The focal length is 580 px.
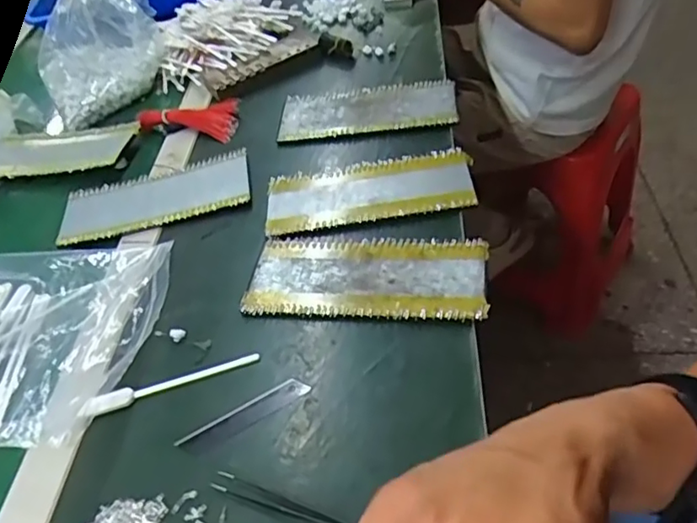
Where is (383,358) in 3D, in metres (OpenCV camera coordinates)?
(0.026, 0.074, 0.441)

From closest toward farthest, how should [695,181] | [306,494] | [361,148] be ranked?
[306,494] → [361,148] → [695,181]

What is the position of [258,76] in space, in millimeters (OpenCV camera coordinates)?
(-110, -226, 709)

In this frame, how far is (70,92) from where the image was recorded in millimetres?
749

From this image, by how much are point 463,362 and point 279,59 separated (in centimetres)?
46.7

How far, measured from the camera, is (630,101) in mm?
1104

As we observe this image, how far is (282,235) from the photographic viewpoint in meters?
0.534

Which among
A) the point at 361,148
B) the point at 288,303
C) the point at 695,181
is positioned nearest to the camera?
the point at 288,303

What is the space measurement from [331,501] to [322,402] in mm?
71

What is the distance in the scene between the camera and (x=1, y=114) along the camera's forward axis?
0.731 meters

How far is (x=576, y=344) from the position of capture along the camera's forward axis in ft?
4.037

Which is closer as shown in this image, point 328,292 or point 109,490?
point 109,490

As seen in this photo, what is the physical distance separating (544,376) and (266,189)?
2.851 ft

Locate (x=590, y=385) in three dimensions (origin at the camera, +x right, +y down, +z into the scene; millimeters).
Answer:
(511, 261, 1224)

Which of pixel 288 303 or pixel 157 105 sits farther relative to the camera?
pixel 157 105

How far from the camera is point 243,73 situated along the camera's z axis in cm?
70.7

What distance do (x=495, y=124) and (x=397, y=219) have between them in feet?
1.536

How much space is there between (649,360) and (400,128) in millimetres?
875

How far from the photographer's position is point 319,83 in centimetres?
68.9

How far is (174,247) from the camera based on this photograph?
0.543 metres

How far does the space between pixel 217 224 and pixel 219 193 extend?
4.0 cm

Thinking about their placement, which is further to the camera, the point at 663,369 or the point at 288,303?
the point at 663,369

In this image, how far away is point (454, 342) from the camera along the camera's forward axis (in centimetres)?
43.4
